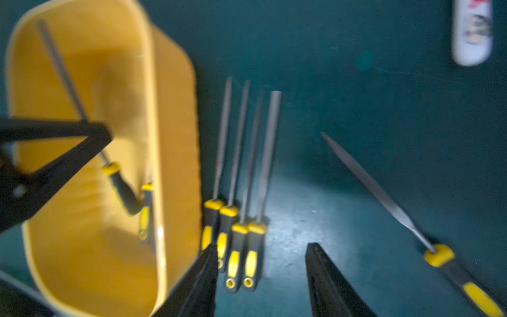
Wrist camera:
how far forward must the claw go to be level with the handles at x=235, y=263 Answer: 5cm
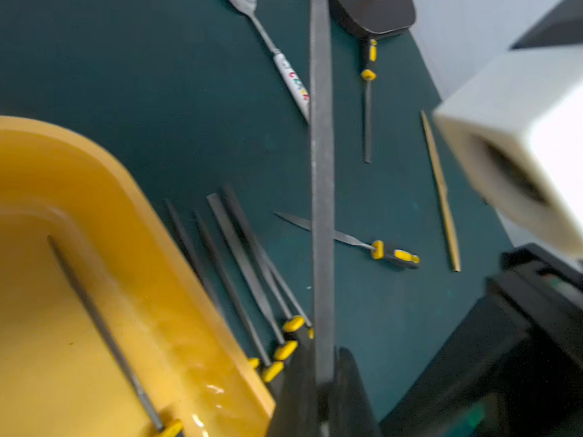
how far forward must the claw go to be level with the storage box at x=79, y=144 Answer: 8cm
